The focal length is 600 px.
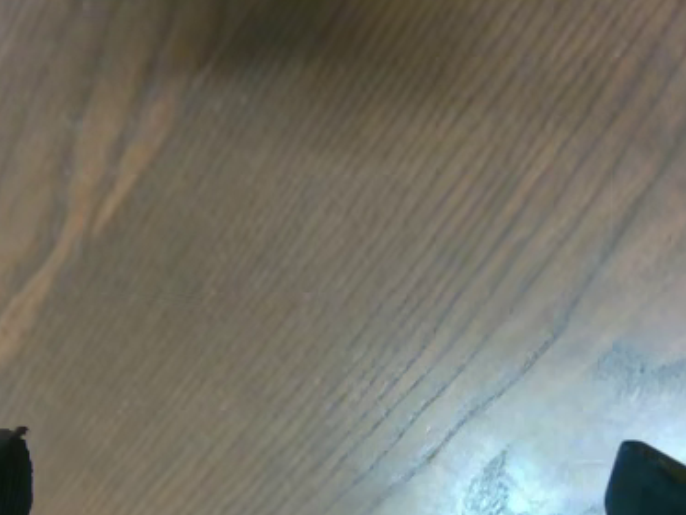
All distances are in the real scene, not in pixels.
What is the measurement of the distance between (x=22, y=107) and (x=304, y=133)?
129mm

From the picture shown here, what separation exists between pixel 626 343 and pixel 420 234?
0.081 m

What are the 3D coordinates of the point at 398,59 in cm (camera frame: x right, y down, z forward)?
(2.0, -7.1, 21.7)

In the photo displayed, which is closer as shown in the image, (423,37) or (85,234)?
(423,37)

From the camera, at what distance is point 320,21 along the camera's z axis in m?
0.222

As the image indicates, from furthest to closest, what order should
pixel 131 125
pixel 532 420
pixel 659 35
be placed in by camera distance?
1. pixel 131 125
2. pixel 532 420
3. pixel 659 35

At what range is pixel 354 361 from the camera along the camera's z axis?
0.766 feet

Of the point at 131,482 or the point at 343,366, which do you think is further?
the point at 131,482

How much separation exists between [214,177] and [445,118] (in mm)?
92

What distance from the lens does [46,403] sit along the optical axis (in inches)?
10.55

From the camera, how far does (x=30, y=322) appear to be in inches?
10.42

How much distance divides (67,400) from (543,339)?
207mm

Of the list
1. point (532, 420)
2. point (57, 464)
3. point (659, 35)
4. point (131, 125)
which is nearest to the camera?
point (659, 35)

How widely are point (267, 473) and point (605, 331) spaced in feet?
0.472

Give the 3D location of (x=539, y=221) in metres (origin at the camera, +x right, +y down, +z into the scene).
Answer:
(0.069, -0.013, 0.213)

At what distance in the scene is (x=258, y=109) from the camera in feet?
0.756

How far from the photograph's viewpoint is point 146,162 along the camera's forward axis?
24.3 cm

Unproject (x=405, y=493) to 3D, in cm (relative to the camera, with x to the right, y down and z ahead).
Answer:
(2.5, 9.4, 23.6)

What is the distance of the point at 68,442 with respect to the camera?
0.878 feet

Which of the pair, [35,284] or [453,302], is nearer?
[453,302]

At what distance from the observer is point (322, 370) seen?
237mm

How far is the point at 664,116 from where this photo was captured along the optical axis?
7.92 inches
